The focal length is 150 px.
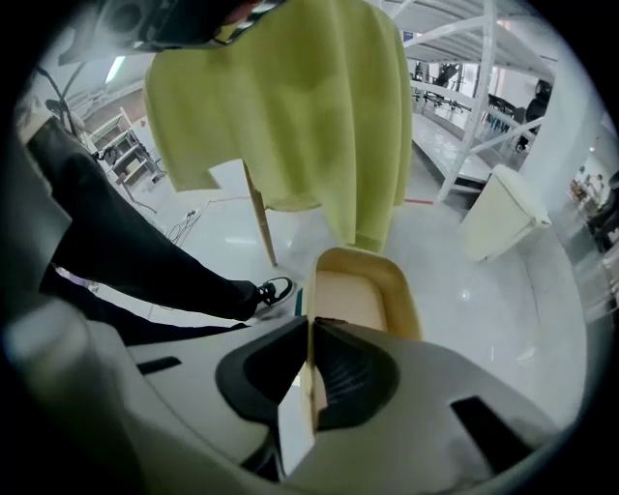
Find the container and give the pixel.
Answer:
(355, 289)

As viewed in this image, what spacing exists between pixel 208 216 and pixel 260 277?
76.0 cm

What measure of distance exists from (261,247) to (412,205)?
88.3cm

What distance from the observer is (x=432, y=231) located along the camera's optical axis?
2.045ft

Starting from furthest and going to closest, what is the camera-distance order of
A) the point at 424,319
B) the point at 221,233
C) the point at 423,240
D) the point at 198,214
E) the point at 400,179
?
the point at 198,214 > the point at 221,233 > the point at 423,240 > the point at 424,319 > the point at 400,179

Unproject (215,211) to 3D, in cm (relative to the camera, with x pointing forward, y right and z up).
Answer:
(101.0, -74.6, 24.4)

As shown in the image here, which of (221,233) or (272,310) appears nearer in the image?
(272,310)

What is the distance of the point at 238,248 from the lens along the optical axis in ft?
2.507

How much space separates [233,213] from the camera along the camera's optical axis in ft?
3.120

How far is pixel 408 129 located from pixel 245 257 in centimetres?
81.3

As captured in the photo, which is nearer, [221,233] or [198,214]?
[221,233]

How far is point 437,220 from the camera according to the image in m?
0.649

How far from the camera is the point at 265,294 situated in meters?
0.531

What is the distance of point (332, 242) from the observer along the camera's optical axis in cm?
69.6

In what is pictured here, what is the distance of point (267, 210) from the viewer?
897 mm

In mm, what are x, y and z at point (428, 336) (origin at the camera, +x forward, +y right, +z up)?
(397, 443, -355)

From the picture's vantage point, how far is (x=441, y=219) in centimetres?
64.7

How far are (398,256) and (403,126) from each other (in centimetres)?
52.0
